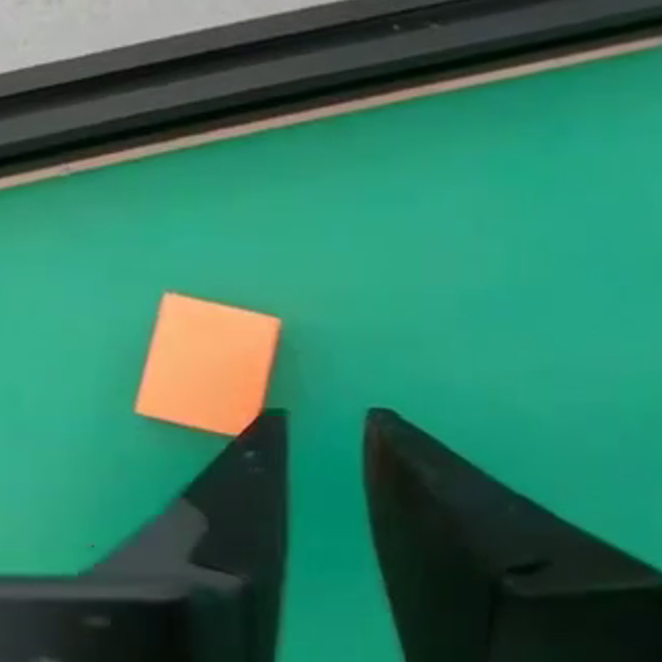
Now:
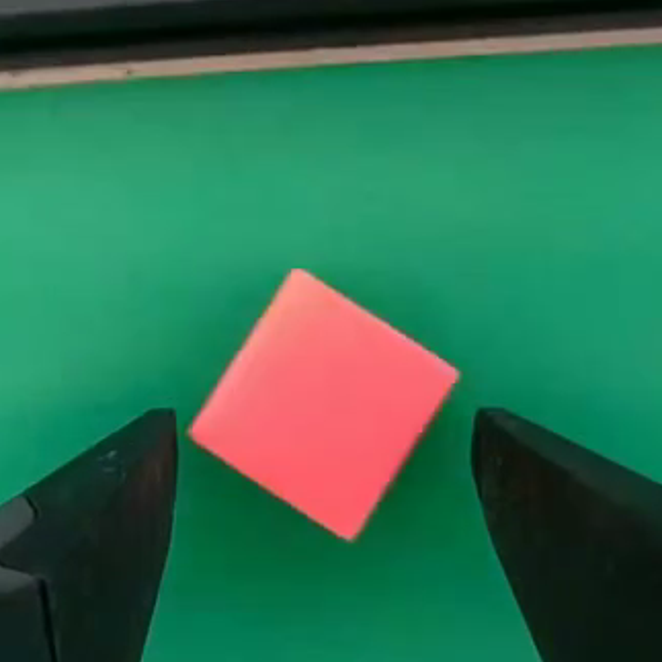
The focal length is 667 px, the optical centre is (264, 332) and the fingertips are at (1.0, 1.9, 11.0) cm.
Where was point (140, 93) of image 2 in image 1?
[78, 181]
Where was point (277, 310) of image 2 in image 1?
[162, 319]
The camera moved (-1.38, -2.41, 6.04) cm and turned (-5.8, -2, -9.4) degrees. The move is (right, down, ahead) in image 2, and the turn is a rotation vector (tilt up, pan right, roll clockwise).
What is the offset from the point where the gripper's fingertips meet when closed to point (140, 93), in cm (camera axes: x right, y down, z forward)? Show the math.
Match in image 1: (78, 181)
Lens distortion: small
With the camera's turn undone = (78, 181) rotated by (5.8, 2, 9.4) degrees = (131, 83)
Disparity in y = 83 − 93 = -10 px
Pixels from centre = 83 − 332 = -249 px
Depth = (focal length × move down − pixels from centre × move ahead) / disparity = (667 × (-2.41) − (-249) × 6.04) / (-10) = (-1607.47 − (-1503.96)) / (-10) = -103.51 / (-10) = 10.4 cm
Right of the camera = (x − centre x) × depth / focal length = (140 − 264) × 10.4 / 667 = -1.9 cm
Down from the camera = (y − centre y) × depth / focal length = (93 − 332) × 10.4 / 667 = -3.7 cm
Offset = (right, down, depth) − fingertips = (-1.9, -3.7, 10.4) − (1.0, 1.9, 11.0) = (-2.9, -5.6, -0.6) cm
Is that point where the fingertips would close? no
